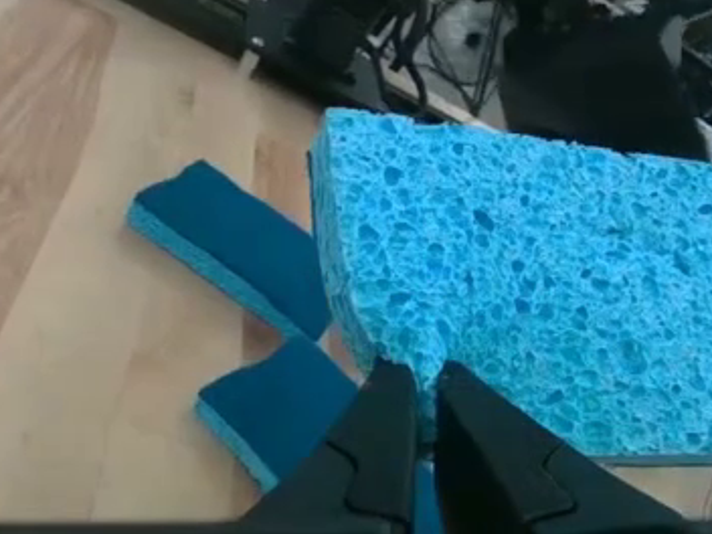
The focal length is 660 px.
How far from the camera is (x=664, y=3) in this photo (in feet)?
0.684

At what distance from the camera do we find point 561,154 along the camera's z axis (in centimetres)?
14.5

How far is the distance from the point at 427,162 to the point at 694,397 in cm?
7.1

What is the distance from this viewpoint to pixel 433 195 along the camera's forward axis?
5.18 inches

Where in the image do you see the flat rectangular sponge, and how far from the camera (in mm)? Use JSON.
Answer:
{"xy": [571, 292], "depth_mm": 130}

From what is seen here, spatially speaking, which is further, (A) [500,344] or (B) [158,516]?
(B) [158,516]

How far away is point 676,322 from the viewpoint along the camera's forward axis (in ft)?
0.443

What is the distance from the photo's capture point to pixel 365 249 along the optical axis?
0.121 meters

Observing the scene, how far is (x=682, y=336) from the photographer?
134 millimetres

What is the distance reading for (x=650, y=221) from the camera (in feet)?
0.472

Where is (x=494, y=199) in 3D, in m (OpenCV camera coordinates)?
(0.029, -0.014, 0.135)

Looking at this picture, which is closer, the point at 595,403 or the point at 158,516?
the point at 595,403

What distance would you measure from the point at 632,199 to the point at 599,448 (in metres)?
0.058

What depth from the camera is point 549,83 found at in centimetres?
23.7

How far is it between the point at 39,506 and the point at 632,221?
0.164 m

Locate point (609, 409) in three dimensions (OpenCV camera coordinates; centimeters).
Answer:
(4.8, 2.7, 12.2)

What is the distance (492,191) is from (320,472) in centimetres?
8.4
